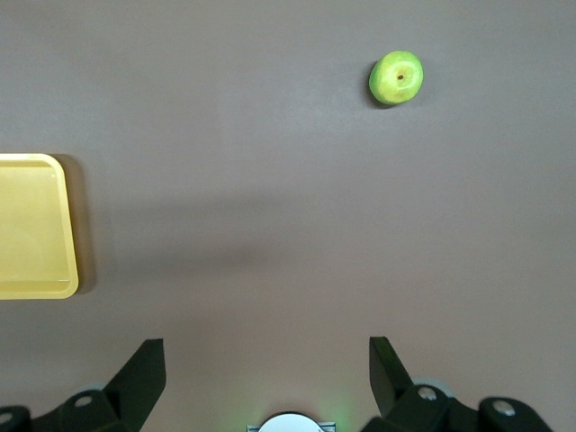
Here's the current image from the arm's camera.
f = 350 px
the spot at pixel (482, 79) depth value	590 millimetres
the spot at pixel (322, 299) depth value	671 millimetres
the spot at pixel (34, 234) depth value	637 millimetres
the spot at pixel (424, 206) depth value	635 millimetres
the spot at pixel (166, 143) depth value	610 millimetres
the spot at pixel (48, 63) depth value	581 millimetres
